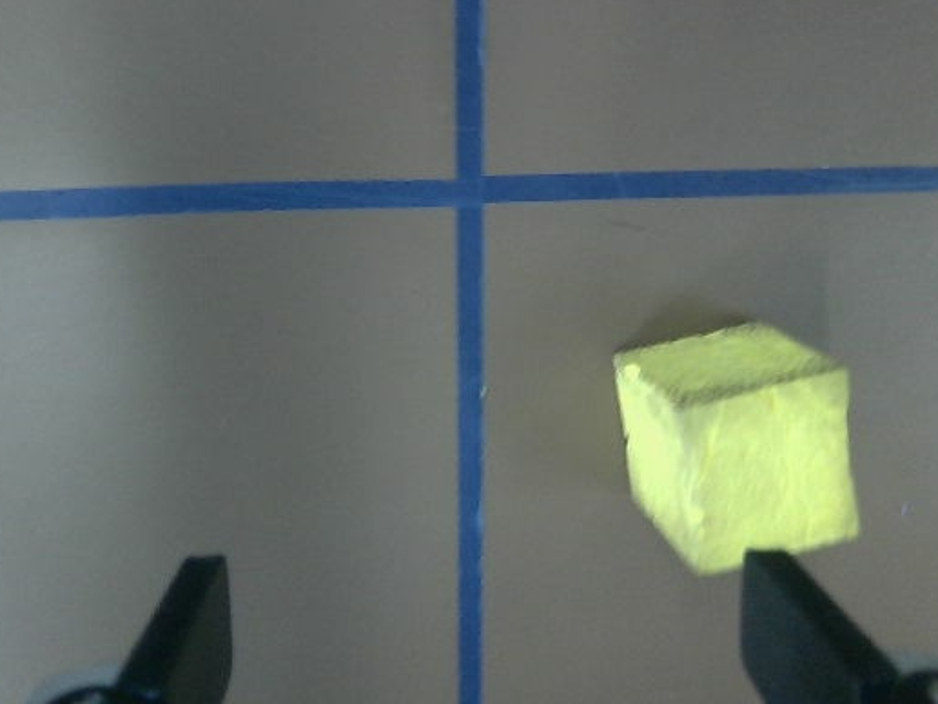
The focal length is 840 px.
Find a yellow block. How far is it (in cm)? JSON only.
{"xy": [732, 412], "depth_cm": 26.9}
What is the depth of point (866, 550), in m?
0.357
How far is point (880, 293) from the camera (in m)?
0.330
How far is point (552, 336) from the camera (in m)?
0.319
